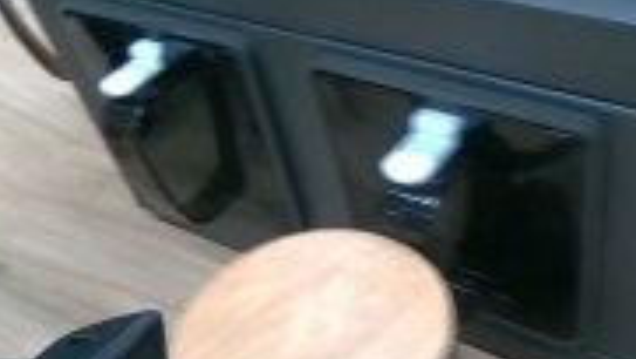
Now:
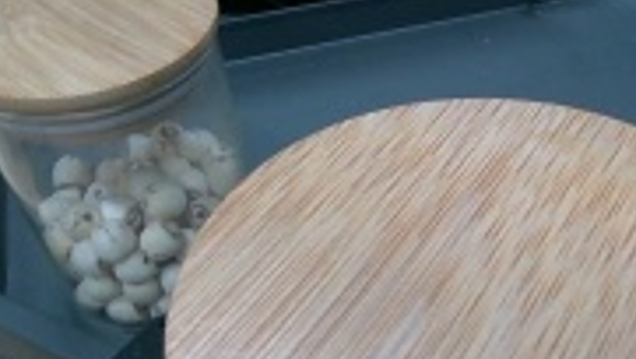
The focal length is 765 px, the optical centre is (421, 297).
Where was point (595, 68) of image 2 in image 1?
out of view
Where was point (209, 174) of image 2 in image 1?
out of view
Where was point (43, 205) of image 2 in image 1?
out of view
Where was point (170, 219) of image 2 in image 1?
out of view
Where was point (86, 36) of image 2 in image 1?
out of view
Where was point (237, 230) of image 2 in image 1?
moved
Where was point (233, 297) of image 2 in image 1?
moved
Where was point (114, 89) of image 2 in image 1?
out of view
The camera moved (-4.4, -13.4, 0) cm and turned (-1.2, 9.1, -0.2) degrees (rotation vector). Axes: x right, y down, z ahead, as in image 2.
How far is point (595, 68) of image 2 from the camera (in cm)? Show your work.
In image 1: out of view, so can't triangulate
Depth ≈ 32.7 cm
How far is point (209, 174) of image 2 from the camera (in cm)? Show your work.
In image 1: out of view, so can't triangulate
Depth ≈ 21.0 cm
